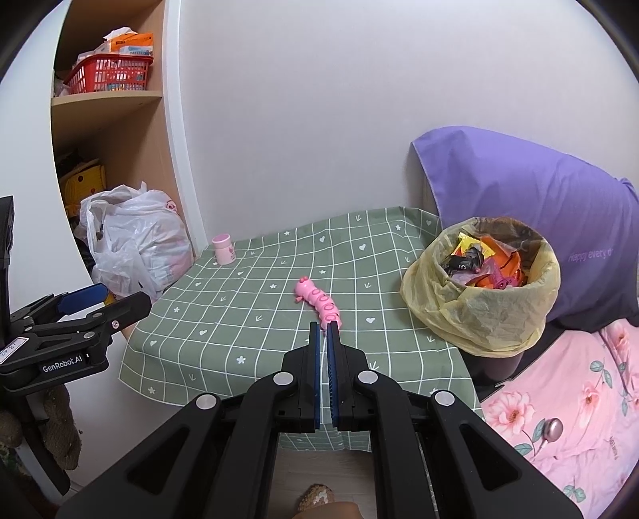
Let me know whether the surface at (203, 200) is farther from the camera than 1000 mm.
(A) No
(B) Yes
A
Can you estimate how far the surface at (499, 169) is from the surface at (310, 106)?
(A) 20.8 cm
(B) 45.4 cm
B
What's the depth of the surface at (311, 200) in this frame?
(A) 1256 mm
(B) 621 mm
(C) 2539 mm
B
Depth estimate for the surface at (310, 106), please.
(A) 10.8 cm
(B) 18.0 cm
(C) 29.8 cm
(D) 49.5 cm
D
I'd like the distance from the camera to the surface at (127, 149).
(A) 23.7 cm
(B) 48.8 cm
B
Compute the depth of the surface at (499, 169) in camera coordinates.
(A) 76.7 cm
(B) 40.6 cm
B
